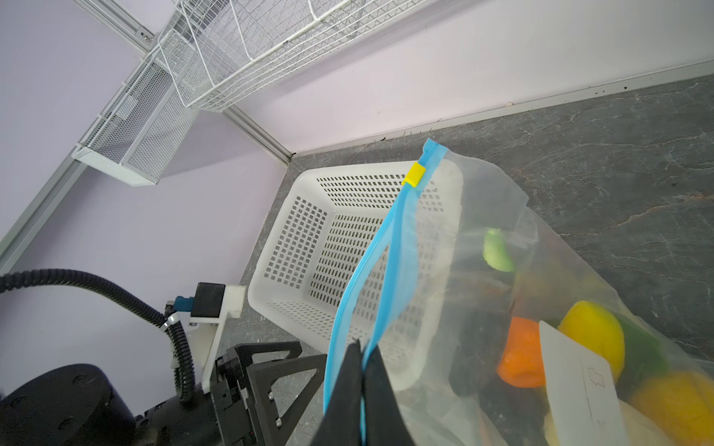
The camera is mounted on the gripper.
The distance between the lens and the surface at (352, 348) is 3.4 inches.
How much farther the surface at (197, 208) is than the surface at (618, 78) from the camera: 11.6 inches.
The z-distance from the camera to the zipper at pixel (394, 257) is 3.5 inches.
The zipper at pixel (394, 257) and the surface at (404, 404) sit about 8.9 inches from each other.
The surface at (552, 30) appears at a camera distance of 13.5 inches.
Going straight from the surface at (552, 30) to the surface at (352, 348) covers 18.2 inches.
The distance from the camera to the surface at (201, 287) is 9.8 inches.
